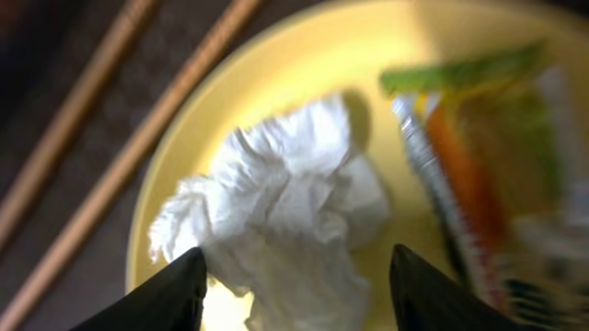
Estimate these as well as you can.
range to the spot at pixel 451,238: 10.3 cm.
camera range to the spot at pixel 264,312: 10.0 cm.
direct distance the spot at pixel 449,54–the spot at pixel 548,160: 4.8 cm.
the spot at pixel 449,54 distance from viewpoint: 10.9 cm.
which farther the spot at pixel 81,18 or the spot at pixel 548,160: The spot at pixel 81,18.
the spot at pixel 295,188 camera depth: 10.7 cm.
